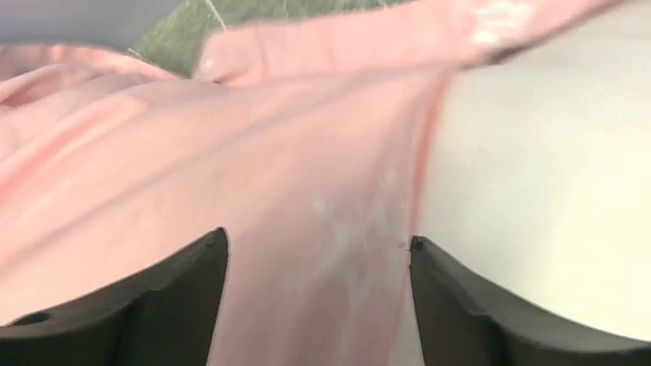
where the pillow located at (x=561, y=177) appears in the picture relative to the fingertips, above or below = above
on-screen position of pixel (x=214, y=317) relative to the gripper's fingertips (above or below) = below
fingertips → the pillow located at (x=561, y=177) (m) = 0.143
